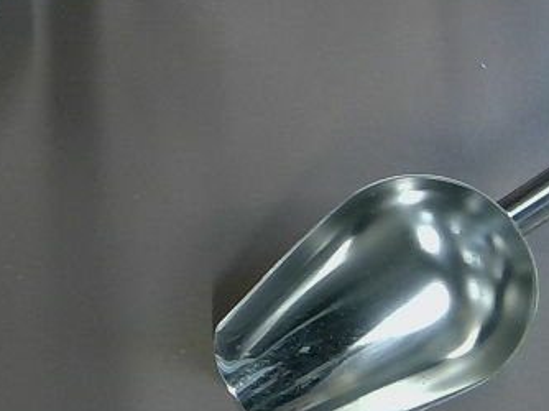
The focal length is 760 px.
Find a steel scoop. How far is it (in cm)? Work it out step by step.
Pixel: (401, 301)
Opposite edges: (436, 177), (512, 352)
Apparent span = √((512 - 436)² + (352 - 177)²) = 191 px
Physical span ≈ 8.1 cm
Depth = focal length · physical span / apparent span = 760 · 8.1 / 191 = 32.2 cm
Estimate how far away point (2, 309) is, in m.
0.366
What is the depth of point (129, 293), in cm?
36.7
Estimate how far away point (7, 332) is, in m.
0.365
